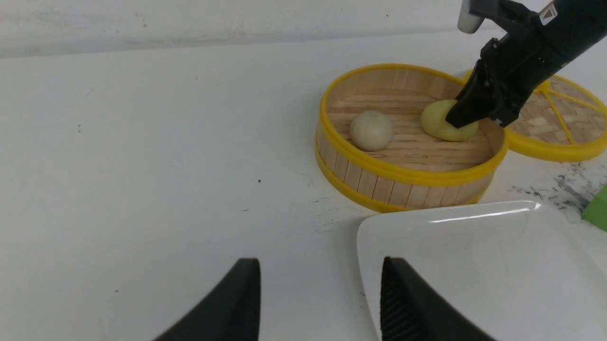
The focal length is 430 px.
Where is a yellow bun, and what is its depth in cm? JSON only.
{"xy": [437, 128], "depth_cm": 52.8}
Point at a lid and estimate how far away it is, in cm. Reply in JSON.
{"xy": [557, 130], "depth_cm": 58.3}
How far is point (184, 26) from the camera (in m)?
0.699
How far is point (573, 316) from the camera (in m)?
0.404
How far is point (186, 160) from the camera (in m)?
0.520
